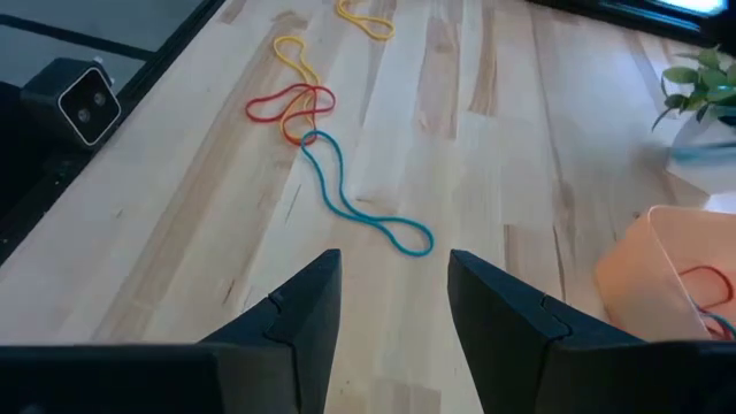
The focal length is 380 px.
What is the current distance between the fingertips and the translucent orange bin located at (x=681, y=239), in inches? 11.0 in, roughly.
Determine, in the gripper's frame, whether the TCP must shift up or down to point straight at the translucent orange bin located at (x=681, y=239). Move the gripper down.
